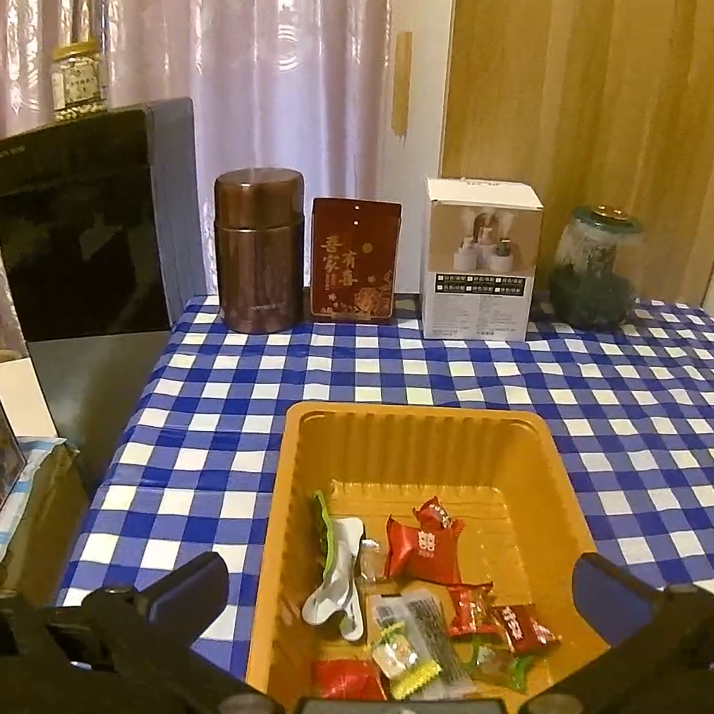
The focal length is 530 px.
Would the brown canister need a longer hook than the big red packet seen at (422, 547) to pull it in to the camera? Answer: Yes.
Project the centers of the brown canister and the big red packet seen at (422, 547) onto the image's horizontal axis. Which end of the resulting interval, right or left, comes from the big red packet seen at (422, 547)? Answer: Right.
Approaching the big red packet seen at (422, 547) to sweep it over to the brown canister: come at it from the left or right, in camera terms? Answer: Right.
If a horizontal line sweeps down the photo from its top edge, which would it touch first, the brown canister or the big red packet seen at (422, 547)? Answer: The brown canister.
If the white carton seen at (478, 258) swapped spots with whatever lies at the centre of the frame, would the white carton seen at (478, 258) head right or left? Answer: Left.
